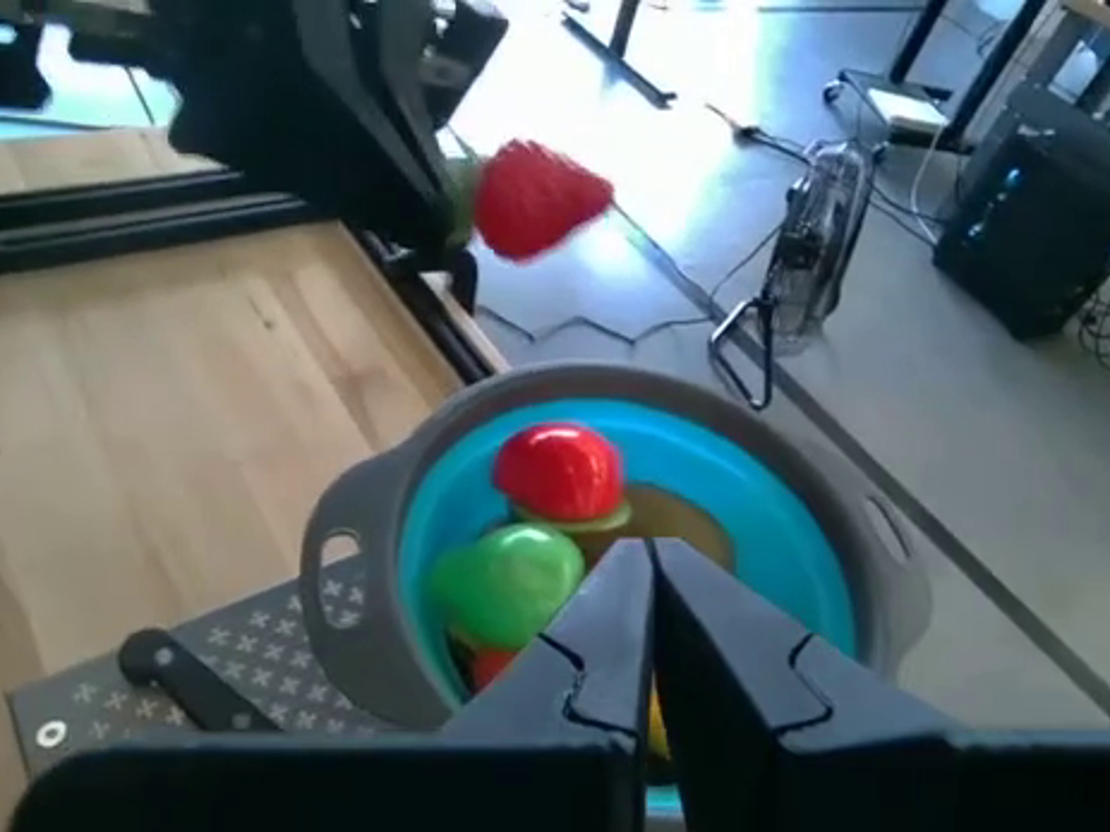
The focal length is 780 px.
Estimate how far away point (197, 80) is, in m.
0.196
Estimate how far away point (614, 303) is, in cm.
218.6
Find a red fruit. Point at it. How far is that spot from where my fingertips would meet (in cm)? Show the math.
Where the fingertips would meet: at (662, 562), depth ~ 10.9 cm
Red fruit: at (540, 195), depth ~ 19.1 cm
Forward = object depth - fingertip depth = 19.1 - 10.9 = 8.2 cm
Right of the fingertips ~ -2.2 cm
Down from the fingertips ~ -7.6 cm
Total distance = sqrt(forward**2 + right**2 + down**2) = sqrt(8.2**2 + (-2.2)**2 + (-7.6)**2) = 11.4 cm
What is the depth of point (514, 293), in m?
2.107
